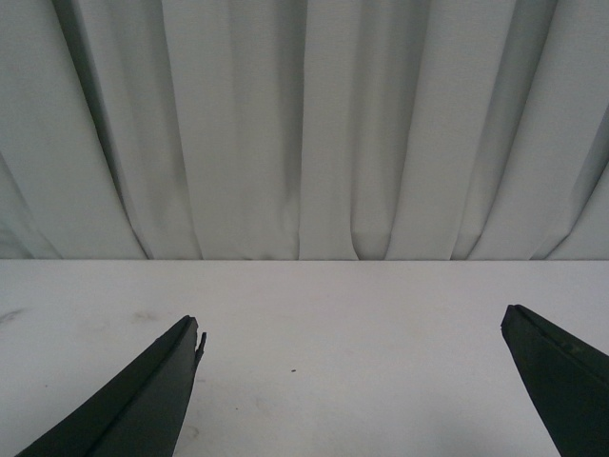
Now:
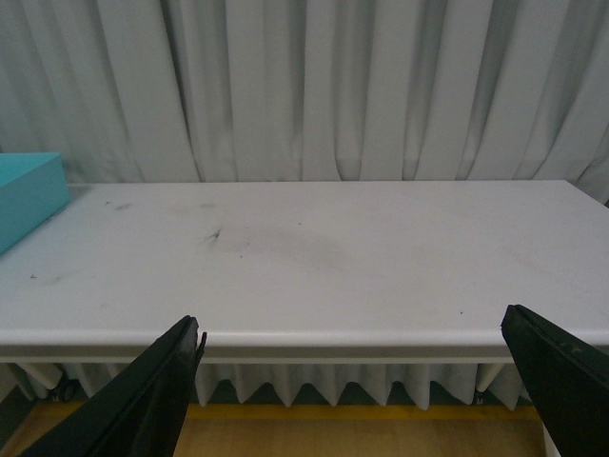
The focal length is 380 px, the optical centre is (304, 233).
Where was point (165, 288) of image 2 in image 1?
[163, 289]
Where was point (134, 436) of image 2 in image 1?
on the gripper
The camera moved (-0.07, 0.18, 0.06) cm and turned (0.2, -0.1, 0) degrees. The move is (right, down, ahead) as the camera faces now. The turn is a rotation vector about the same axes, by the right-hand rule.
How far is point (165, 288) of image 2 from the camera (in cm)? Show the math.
Same point in image 1: (163, 289)
Lens distortion: small
Corrected for the turn = (163, 289) rotated by (-0.2, 0.1, 0) degrees = (164, 290)
Shift in y = 290 - 288 = 2 px, too small to triangulate
Estimated depth ≈ 51.1 cm
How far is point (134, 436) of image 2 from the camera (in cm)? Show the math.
Same point in image 1: it moves with the camera, so can't triangulate
Estimated depth ≈ 7.0 cm
